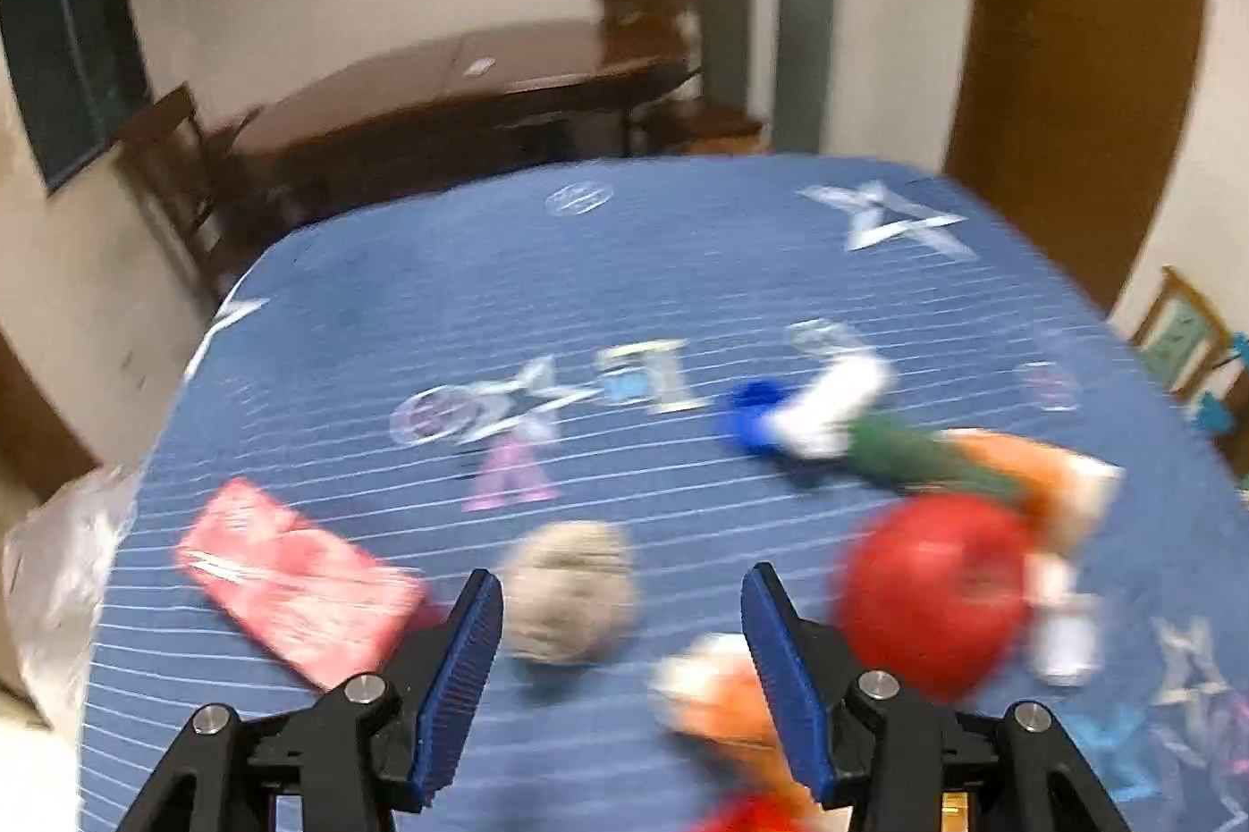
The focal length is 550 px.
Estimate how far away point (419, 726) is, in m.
0.069
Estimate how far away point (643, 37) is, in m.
1.054
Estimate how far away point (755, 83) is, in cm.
188.2
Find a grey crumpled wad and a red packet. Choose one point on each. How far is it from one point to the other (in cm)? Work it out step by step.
Grey crumpled wad: at (570, 606), depth ≈ 17.2 cm
Red packet: at (298, 584), depth ≈ 17.9 cm
Gap across the image ≈ 10.7 cm
Depth gap = 17.9 - 17.2 = 0.7 cm
Distance = √(gap across the image² + depth gap²) = √(10.7² + 0.7²) = 10.7 cm
